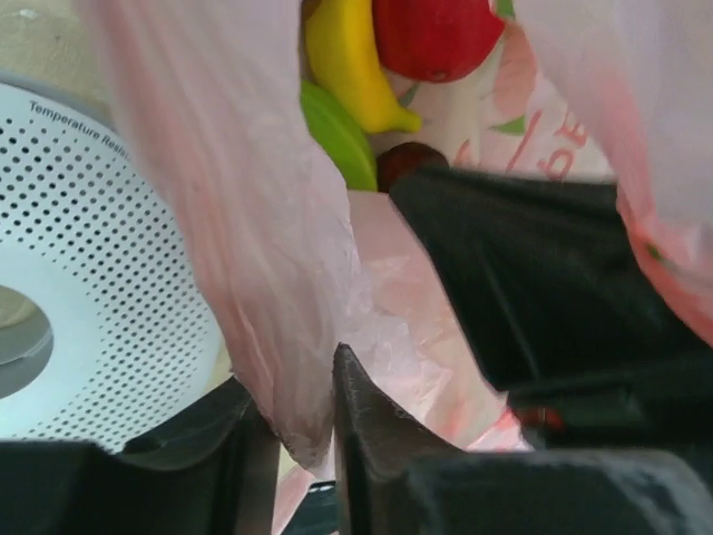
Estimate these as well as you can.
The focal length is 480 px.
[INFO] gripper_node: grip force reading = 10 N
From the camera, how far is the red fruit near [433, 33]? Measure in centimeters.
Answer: 24.7cm.
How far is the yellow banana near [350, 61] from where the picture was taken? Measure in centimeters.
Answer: 24.2cm.
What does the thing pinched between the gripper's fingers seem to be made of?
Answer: Thin plastic film
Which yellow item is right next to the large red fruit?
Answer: A banana
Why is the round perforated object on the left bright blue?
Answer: It is not blue; the round perforated object on the left is white.
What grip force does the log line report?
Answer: 10 N
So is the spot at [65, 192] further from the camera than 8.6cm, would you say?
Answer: Yes.
